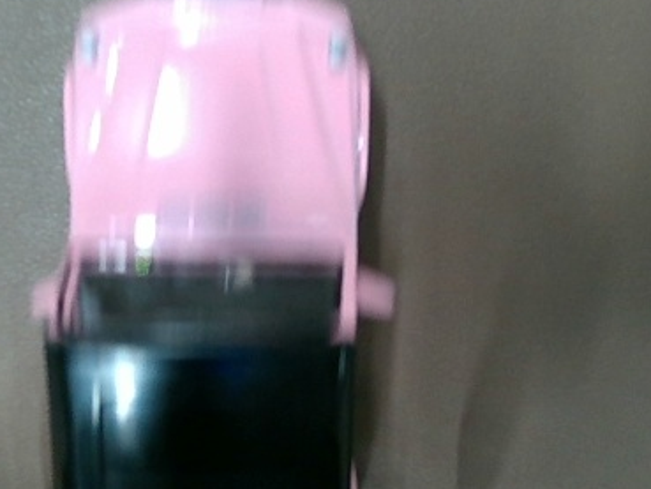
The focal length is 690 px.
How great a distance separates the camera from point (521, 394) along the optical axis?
5.77 inches

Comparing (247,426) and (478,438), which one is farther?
(478,438)

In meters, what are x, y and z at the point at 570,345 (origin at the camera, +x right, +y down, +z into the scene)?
(0.052, 0.021, 0.146)

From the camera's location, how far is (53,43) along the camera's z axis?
0.428 ft

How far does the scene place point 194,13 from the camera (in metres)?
0.12

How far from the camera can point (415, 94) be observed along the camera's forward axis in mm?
136

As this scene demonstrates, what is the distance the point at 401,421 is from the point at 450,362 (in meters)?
0.02

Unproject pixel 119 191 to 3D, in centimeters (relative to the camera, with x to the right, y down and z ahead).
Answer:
(-3.8, -1.0, 12.4)

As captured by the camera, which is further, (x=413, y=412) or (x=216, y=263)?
(x=413, y=412)

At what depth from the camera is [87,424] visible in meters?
0.11

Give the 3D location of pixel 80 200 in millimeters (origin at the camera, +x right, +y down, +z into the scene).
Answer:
(-46, -8, 125)

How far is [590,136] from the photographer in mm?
139

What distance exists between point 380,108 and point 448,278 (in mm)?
37

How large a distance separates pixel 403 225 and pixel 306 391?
44 millimetres

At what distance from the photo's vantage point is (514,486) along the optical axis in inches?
5.89

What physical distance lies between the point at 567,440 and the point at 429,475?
3.1 cm

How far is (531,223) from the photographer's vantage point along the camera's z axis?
14.1 centimetres

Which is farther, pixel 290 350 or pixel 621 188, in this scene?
pixel 621 188

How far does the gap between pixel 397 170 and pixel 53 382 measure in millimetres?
75

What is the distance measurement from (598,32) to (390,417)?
3.47 inches

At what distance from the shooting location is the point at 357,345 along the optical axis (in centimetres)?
14.3
